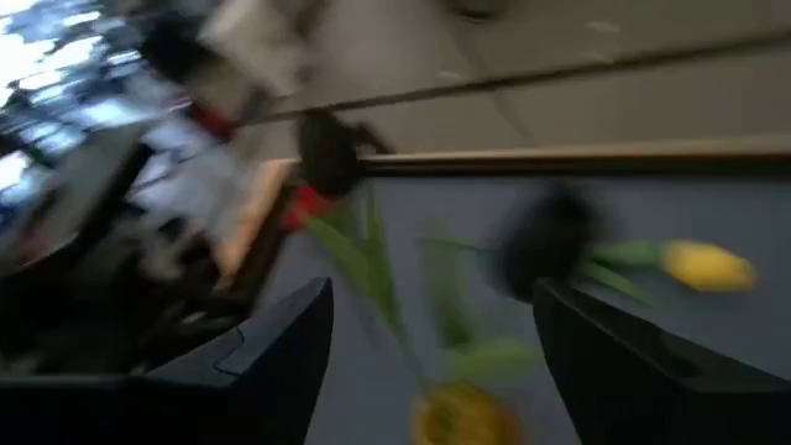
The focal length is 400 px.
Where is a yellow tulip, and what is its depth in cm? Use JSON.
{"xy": [698, 263], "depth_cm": 31.7}
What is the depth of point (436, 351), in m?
0.433
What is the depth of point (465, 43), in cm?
202.3
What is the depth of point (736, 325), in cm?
31.2
